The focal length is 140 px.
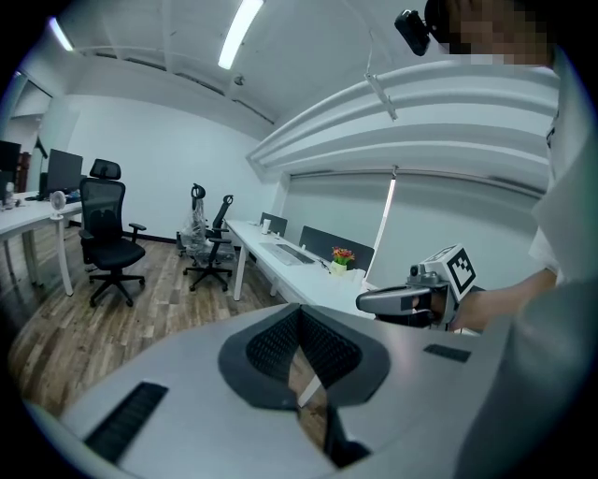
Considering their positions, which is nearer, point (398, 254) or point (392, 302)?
point (392, 302)

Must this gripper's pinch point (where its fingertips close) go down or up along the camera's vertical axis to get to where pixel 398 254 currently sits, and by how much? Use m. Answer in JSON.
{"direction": "down", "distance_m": 0.098}

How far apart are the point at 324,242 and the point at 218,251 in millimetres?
1177

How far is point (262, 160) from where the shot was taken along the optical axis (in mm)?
2712

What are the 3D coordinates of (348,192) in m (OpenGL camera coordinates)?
(0.563, 0.507, -1.522)

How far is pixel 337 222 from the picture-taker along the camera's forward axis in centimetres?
158.1

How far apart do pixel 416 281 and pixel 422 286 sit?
2.6cm

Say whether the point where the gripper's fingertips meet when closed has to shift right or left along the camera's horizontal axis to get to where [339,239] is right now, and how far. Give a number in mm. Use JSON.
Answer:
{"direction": "right", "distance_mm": 336}

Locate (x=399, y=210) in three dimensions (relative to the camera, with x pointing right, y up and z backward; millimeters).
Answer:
(878, 225, -1071)

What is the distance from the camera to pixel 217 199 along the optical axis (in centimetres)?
248.8

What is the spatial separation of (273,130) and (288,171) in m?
1.481

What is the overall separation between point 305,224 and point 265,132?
7.996 ft

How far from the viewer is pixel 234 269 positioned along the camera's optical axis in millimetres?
2110

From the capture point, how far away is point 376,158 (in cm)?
110.6

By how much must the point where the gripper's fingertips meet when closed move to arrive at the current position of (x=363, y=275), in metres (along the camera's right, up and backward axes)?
(0.412, -0.195, -0.735)

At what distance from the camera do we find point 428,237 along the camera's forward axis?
867mm

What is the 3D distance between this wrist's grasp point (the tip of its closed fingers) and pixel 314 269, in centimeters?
86.0

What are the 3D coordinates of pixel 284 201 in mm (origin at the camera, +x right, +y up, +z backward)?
(-254, 641, -2522)

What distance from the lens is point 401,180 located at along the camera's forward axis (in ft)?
3.512

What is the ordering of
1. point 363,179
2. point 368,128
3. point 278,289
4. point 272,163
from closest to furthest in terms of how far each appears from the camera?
point 368,128
point 363,179
point 278,289
point 272,163

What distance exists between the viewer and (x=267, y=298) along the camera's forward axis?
167.8cm

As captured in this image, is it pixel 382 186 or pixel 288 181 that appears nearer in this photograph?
pixel 382 186

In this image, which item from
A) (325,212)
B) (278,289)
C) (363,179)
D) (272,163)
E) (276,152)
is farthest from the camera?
(272,163)

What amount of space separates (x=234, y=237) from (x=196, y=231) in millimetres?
1520

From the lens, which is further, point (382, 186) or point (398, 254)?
point (382, 186)

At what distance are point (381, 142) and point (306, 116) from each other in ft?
2.425

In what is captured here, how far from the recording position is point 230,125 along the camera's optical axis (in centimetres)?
225.0
